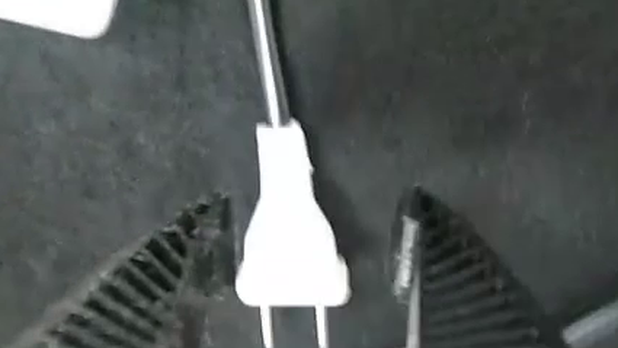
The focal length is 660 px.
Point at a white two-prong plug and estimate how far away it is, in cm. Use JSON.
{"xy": [294, 265], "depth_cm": 13.8}
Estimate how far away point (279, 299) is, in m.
0.14
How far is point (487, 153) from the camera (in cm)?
14.0
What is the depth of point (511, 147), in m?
0.14
